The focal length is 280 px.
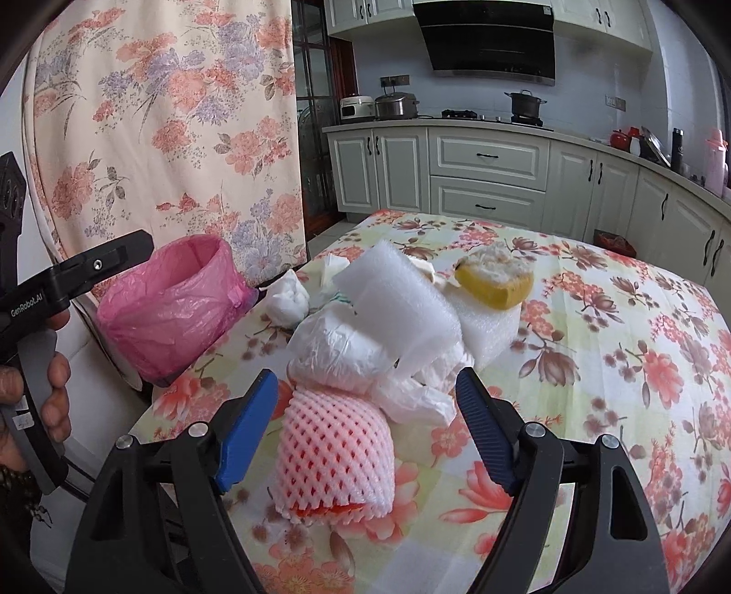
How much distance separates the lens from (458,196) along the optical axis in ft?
5.364

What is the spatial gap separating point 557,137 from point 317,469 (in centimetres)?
173.7

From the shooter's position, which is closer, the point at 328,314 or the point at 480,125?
the point at 328,314

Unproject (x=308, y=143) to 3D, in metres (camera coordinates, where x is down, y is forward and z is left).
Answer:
(-1.279, 1.987, 0.474)

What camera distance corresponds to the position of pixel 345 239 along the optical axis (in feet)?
1.625

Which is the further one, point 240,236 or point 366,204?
point 366,204

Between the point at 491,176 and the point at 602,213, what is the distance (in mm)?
737

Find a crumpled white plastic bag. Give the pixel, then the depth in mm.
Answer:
[338,347], 194 mm

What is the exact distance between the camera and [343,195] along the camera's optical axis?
206.9cm

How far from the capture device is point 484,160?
141.0 cm

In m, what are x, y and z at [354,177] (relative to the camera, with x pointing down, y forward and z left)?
(-0.909, 1.928, 0.092)

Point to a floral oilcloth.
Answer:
[640,366]

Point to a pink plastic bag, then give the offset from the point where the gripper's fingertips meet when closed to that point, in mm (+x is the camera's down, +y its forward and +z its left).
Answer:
(178,302), offset (-36, 139, 215)

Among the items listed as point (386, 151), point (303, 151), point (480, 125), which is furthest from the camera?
point (303, 151)

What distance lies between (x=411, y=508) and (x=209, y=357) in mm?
272

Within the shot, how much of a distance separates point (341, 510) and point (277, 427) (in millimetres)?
113

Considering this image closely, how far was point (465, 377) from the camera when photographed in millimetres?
105

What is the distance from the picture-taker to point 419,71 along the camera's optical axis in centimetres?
163.7

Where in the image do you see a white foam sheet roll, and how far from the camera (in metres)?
[398,302], 0.189 metres

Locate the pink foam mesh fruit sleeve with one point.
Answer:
[336,450]

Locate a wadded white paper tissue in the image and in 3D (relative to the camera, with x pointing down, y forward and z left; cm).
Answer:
(288,297), at (-0.5, 30.7, 8.8)

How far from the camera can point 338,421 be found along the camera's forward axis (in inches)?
6.09

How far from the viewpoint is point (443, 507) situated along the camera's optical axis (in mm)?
151
